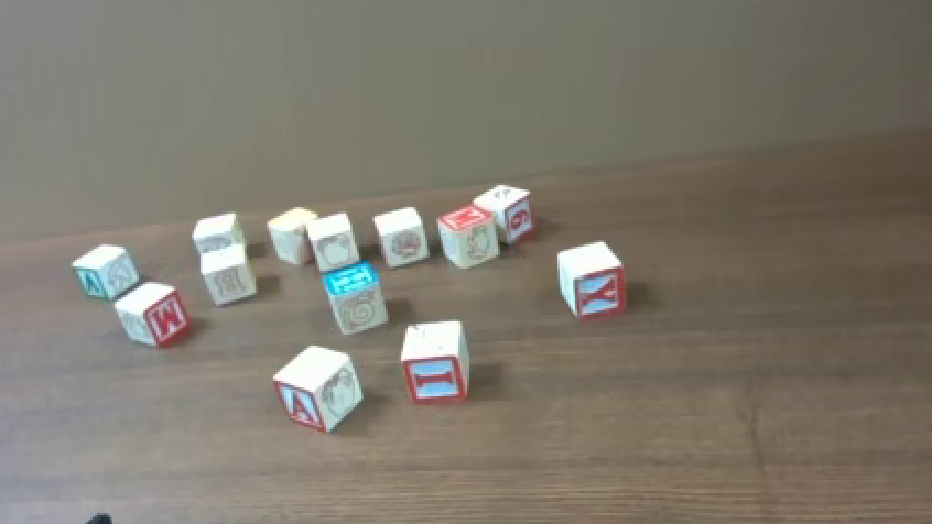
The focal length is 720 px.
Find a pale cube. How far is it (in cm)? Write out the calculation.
Pixel: (104, 269)
Endpoints: (80, 285), (131, 259)
Size in the image = sqrt((131 - 80)**2 + (285 - 259)**2) = 57 px
Physical size ~ 4.4 cm
Distance from the camera = focal length * physical size / size in the image = 720 * 4.4 / 57 = 55.6 cm
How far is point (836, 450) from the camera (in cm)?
30.0
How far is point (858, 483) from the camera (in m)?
0.284
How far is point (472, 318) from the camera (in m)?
0.434
